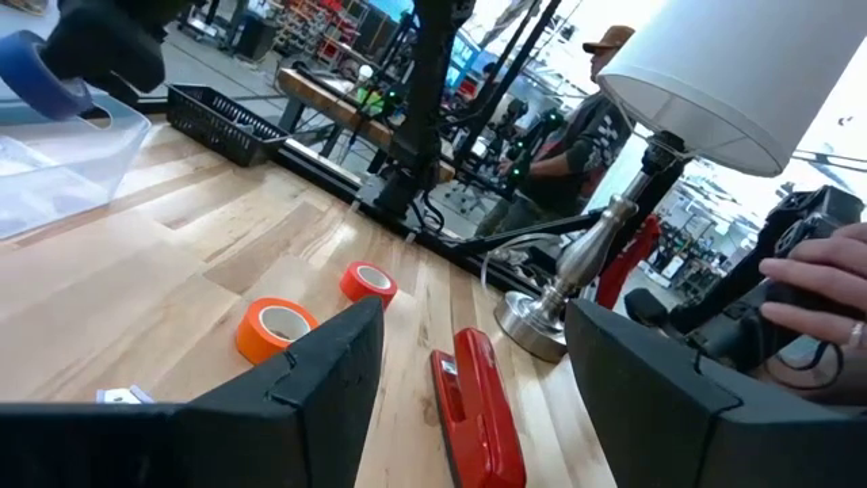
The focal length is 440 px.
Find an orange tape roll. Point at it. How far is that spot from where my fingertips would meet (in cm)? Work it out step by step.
Where the fingertips would meet: at (477, 324), depth ~ 11.0 cm
Orange tape roll: at (278, 320), depth ~ 36.5 cm
Ahead = object depth - fingertip depth = 36.5 - 11.0 = 25.5 cm
Right of the fingertips ~ -14.2 cm
Down from the fingertips ~ 4.1 cm
Straight-line distance = sqrt(ahead**2 + right**2 + down**2) = sqrt(25.5**2 + (-14.2)**2 + 4.1**2) = 29.5 cm
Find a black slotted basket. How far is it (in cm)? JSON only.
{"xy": [203, 114], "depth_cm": 60.6}
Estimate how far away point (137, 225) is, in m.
0.401
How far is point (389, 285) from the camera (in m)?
0.523
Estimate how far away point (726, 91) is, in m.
0.438
